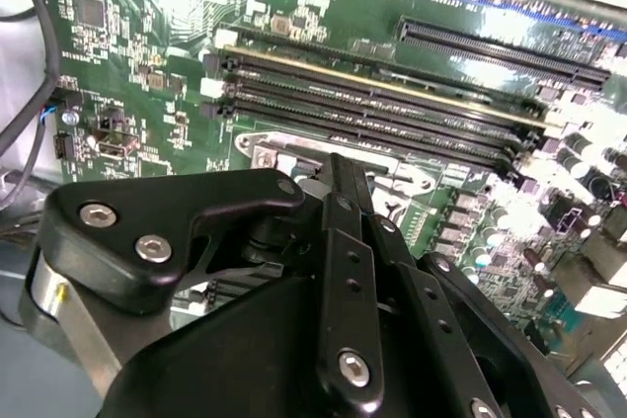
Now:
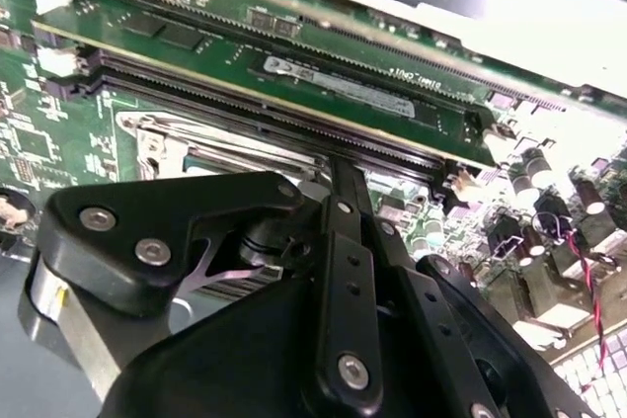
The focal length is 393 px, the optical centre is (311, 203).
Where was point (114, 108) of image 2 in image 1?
[233, 132]
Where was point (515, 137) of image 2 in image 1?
[561, 123]
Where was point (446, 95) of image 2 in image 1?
[505, 93]
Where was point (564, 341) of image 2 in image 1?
out of view
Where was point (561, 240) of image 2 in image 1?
[616, 202]
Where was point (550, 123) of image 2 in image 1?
[587, 108]
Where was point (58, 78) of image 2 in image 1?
[207, 102]
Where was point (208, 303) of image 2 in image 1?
hidden
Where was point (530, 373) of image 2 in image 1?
on the gripper
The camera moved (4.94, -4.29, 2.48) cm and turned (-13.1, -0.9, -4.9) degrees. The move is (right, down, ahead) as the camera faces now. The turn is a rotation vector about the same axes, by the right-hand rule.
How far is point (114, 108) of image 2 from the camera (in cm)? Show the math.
In image 1: (233, 132)
Lens distortion: small
Corrected for the turn = (233, 132) rotated by (13.1, 0.9, 4.9) degrees = (245, 27)
Shift in x = 245 - 114 = 131 px
Pixels from centre = 245 - 311 = -66 px
Depth = (focal length × move right - pixels from centre × move ahead) / shift = (393 × 4.94 - (-66) × 2.48) / 131 = (1941.42 - (-163.68)) / 131 = 2105.1 / 131 = 16.1 cm
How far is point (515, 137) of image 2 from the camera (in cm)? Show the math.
In image 1: (561, 123)
Lens distortion: small
Corrected for the turn = (561, 123) rotated by (13.1, 0.9, 4.9) degrees = (598, 46)
Shift in y = 46 - 137 = -91 px
Pixels from centre = 46 - 203 = -157 px
Depth = (focal length × move down - pixels from centre × move ahead) / shift = (393 × (-4.29) - (-157) × 2.48) / (-91) = (-1685.97 - (-389.36)) / (-91) = -1296.61 / (-91) = 14.2 cm
